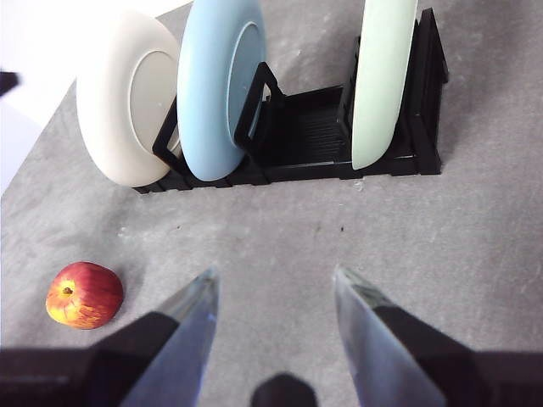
- lateral correction for the apple: left
- TCP delta to the light blue plate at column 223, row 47 (cm; positive means right and up and forward): -4.3, +7.7, +21.2
- the apple up/down from approach axis (gripper frame) (cm; count up as positive): -17.0
